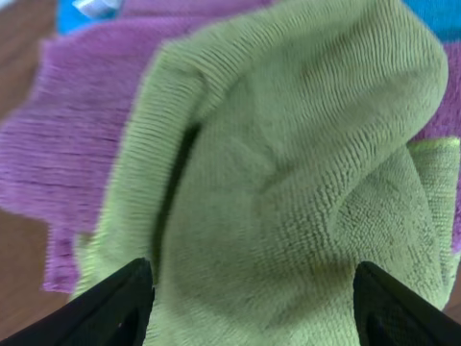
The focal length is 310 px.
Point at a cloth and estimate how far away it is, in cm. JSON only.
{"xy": [274, 188], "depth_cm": 11.1}
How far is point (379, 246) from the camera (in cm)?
10.9
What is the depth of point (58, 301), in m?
0.22
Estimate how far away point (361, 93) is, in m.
0.12
